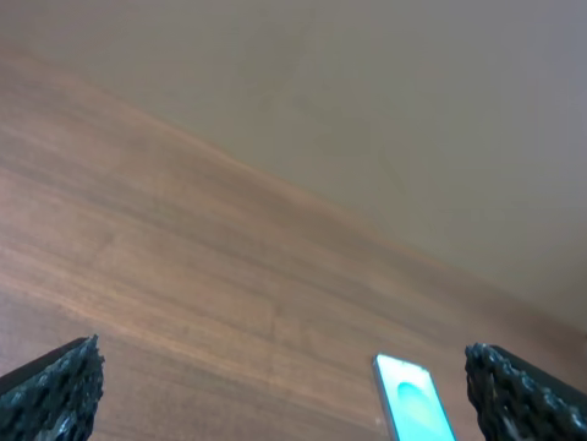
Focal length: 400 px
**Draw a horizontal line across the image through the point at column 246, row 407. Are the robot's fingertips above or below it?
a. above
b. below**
a.

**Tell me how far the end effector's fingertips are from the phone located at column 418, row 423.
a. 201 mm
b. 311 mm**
b.

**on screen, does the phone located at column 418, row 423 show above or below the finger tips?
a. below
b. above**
a.

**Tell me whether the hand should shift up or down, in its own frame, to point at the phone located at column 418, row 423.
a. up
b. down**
b.

